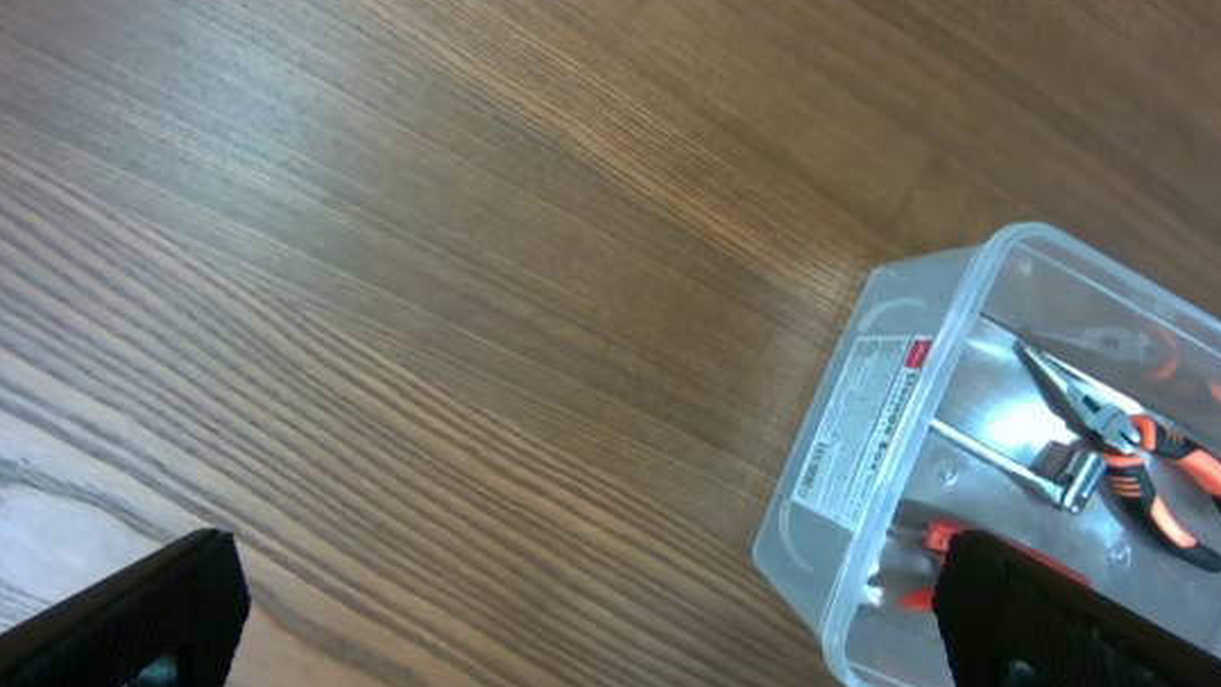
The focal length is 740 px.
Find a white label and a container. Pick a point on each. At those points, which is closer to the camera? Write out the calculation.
White label: at (880, 375), depth ~ 30.0 cm
Container: at (880, 475), depth ~ 26.5 cm
Compare the depths: 26.5 < 30.0
Closer to the camera: container
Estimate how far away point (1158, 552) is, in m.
0.397
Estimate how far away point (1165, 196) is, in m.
0.397
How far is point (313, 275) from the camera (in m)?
0.313
